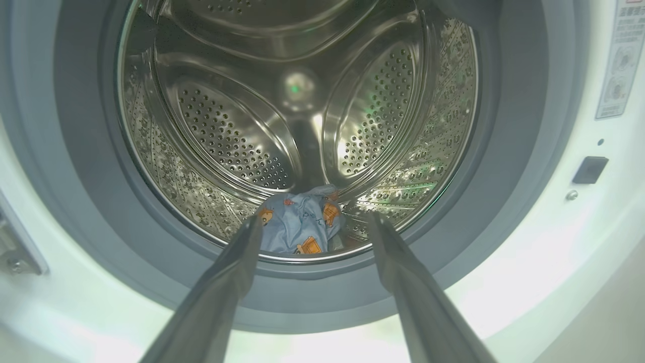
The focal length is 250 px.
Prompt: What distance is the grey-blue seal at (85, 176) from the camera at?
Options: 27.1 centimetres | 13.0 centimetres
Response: 13.0 centimetres

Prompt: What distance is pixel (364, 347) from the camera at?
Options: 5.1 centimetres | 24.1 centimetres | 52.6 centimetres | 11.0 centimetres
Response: 24.1 centimetres

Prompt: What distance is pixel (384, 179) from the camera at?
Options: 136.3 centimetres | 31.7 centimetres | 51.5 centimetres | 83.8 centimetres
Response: 51.5 centimetres

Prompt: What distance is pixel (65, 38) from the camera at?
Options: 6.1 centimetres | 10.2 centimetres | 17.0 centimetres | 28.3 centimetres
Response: 10.2 centimetres

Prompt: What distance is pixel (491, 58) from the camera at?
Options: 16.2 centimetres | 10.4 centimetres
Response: 16.2 centimetres

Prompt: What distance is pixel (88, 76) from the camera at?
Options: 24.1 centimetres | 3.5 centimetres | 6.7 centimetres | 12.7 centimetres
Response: 12.7 centimetres

